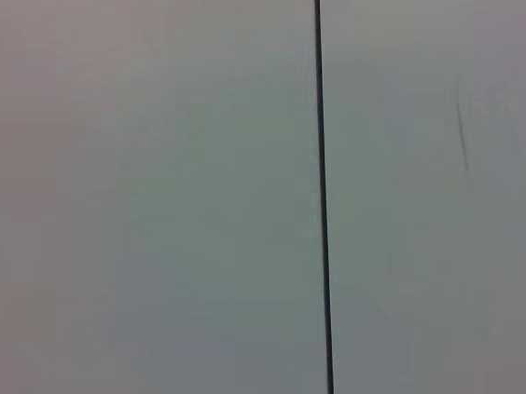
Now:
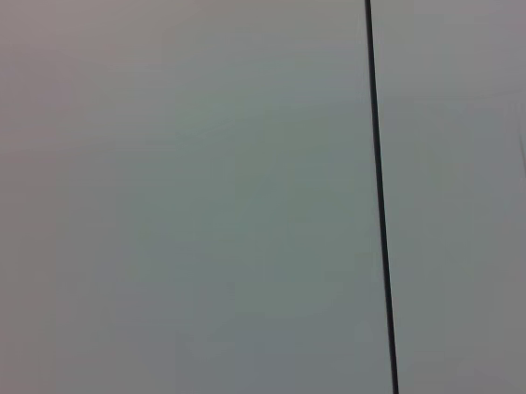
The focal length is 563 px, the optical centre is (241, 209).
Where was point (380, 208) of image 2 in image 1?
[321, 168]
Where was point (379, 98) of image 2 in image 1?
[323, 59]
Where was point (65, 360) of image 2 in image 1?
[3, 317]
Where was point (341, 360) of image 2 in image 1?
[278, 317]
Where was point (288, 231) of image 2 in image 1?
[230, 190]
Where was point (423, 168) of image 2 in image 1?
[363, 129]
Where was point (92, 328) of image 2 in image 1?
[31, 286]
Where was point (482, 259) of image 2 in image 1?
[415, 219]
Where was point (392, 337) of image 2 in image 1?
[327, 294]
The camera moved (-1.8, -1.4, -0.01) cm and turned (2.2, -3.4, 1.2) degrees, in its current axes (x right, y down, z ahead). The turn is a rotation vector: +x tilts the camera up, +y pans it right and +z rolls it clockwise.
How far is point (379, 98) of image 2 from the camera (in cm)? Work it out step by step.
Match in image 1: (323, 59)
Lens distortion: small
With the camera's turn undone = (323, 59) rotated by (-2.2, 3.4, -1.2) degrees = (354, 78)
Parallax in x = 354 - 379 = -25 px
Pixels from centre = 354 - 241 = 113 px
Depth = (focal length × move right - pixels from centre × move ahead) / parallax = (563 × (-1.8) - 113 × (-0.01)) / (-25) = (-1013.4 - (-1.13)) / (-25) = -1012.27 / (-25) = 40.5 cm
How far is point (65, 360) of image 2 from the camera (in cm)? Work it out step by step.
Match in image 1: (3, 317)
Lens distortion: small
With the camera's turn undone = (3, 317) rotated by (-2.2, 3.4, -1.2) degrees = (42, 341)
Parallax in x = 42 - 65 = -23 px
Pixels from centre = 42 - 241 = -199 px
Depth = (focal length × move right - pixels from centre × move ahead) / parallax = (563 × (-1.8) - (-199) × (-0.01)) / (-23) = (-1013.4 - 1.99) / (-23) = -1015.39 / (-23) = 44.1 cm
